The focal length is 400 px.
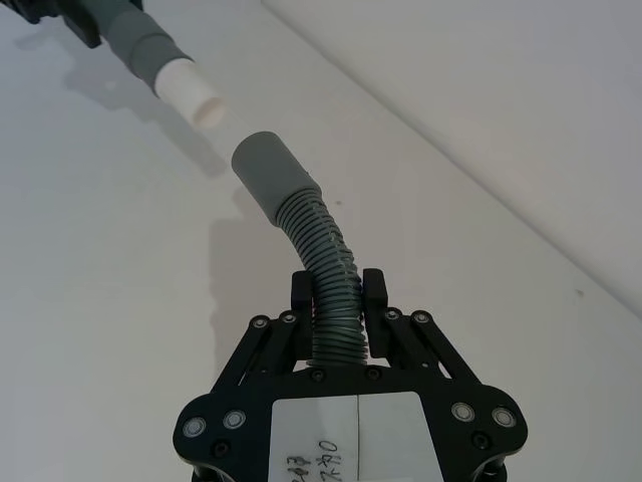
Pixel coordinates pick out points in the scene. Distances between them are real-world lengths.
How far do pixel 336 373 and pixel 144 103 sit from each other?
32.3 centimetres

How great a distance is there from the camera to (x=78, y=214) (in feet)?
0.940

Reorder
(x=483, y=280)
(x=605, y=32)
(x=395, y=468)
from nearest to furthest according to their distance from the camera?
(x=395, y=468) < (x=605, y=32) < (x=483, y=280)

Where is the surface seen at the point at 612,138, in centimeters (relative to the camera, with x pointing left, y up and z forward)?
(-21.8, 7.8, 29.5)

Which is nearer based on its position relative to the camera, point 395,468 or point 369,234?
point 395,468

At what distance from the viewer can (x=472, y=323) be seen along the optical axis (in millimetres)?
315

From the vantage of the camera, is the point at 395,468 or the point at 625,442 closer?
the point at 395,468

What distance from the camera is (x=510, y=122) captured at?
34.4 centimetres

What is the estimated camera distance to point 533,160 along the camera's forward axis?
1.137 feet

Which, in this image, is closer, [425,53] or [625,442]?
[625,442]

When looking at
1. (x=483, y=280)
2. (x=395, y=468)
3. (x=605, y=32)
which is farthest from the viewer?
(x=483, y=280)

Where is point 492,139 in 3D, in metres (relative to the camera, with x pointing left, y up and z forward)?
(-0.156, 0.094, 0.363)

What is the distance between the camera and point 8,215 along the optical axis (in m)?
0.274

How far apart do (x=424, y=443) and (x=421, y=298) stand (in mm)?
230

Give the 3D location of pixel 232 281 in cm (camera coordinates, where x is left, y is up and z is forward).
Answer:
(6.6, -3.0, 28.9)

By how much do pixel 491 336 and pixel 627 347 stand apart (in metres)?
0.132

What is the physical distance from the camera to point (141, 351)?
25.1 cm

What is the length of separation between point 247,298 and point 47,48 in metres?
0.295

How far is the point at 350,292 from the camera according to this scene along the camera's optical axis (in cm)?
16.3

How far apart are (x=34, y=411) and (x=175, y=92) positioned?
0.667 feet

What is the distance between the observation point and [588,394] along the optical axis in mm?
307

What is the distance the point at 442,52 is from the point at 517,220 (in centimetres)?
17.3

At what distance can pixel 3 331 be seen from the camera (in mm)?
240
